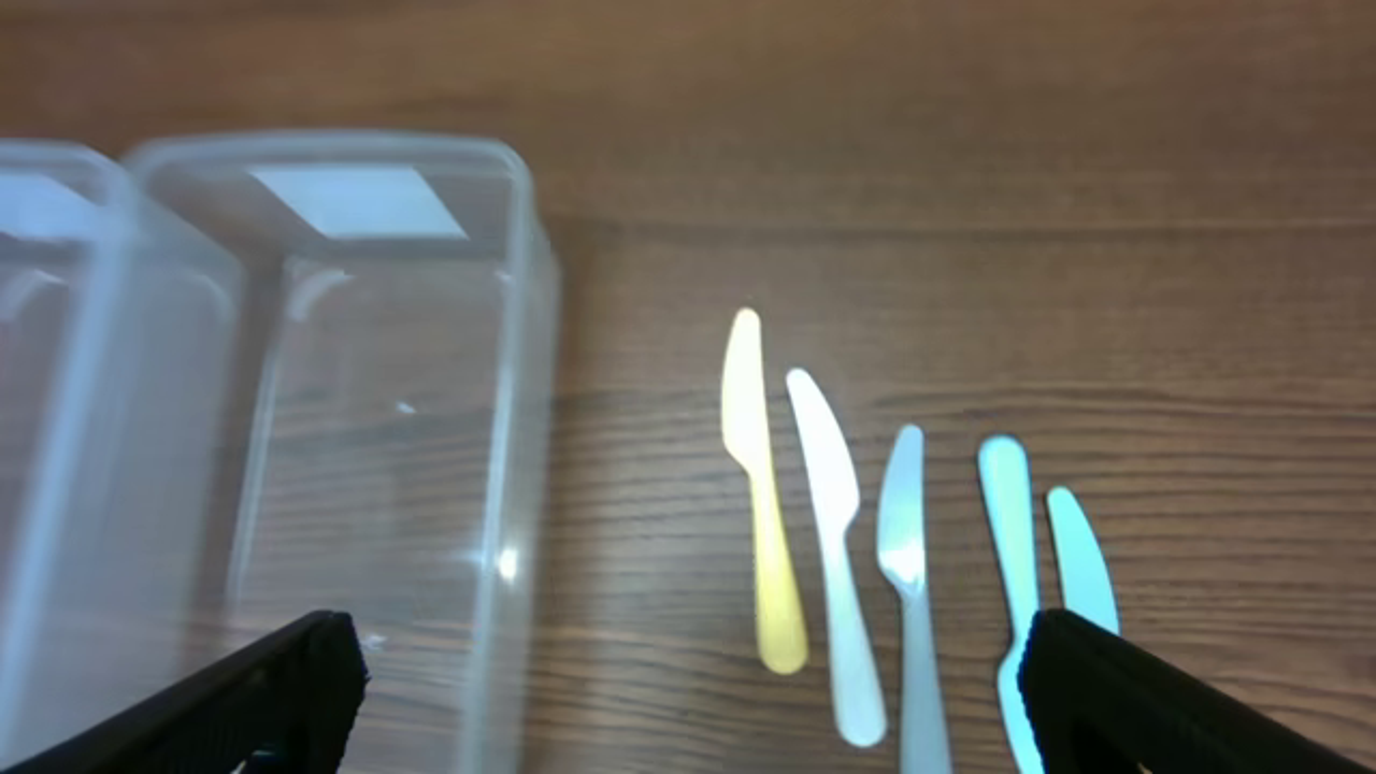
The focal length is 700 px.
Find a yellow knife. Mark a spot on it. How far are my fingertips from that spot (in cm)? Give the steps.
Where the fingertips would meet: at (680, 640), depth ≈ 9.5 cm
Yellow knife: at (781, 633), depth ≈ 32.7 cm
Ahead = object depth - fingertip depth = 32.7 - 9.5 = 23.2 cm
Right of the fingertips ≈ 4.7 cm
Down from the fingertips ≈ 8.2 cm
Distance = √(ahead² + right² + down²) = √(23.2² + 4.7² + 8.2²) = 25.1 cm
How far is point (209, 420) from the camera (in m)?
0.371
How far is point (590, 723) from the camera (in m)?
0.329
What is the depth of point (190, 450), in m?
0.354
